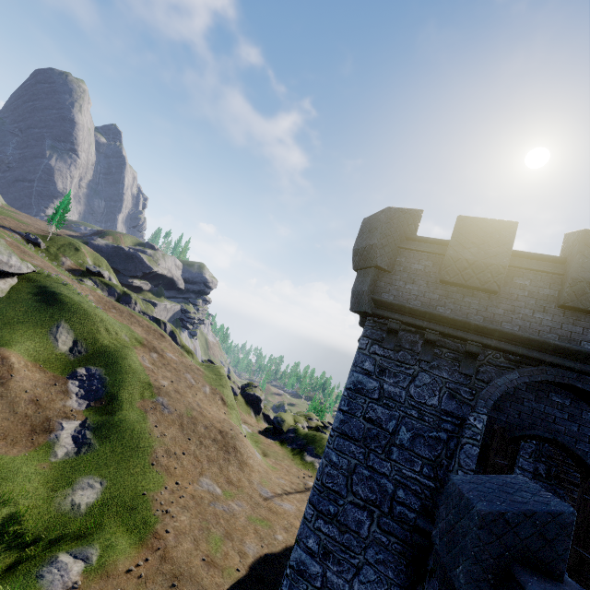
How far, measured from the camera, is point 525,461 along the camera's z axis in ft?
41.1

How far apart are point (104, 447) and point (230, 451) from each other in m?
10.4

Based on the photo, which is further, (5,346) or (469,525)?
(5,346)

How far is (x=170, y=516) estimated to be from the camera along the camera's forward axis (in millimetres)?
17906

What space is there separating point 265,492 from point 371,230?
24642mm

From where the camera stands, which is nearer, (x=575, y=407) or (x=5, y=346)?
(x=575, y=407)

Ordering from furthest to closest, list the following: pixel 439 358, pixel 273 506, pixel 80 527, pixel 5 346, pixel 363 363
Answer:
pixel 5 346, pixel 273 506, pixel 80 527, pixel 363 363, pixel 439 358

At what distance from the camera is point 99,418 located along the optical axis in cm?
2430

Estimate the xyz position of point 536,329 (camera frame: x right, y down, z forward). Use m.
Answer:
(5.69, 0.81, 6.94)

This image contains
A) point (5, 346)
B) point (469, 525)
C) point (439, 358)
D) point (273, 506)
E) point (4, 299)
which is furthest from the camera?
point (4, 299)

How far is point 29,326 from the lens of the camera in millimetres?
29016

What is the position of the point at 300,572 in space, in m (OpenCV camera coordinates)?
(0.16, 7.37, 7.84)

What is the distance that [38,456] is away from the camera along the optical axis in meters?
19.4

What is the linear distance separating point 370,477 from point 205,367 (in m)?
39.8

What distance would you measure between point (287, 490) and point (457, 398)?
24863 mm

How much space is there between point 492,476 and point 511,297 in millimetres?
4129

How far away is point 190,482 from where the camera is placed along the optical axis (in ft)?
71.6

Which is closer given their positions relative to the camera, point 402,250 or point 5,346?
point 402,250

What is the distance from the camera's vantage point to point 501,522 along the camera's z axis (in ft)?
14.3

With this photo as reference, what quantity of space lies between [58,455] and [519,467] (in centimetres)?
2706

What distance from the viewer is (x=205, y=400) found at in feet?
113

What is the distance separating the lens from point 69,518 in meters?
16.4

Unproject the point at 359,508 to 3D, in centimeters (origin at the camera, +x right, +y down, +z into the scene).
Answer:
(168, 560, 773)
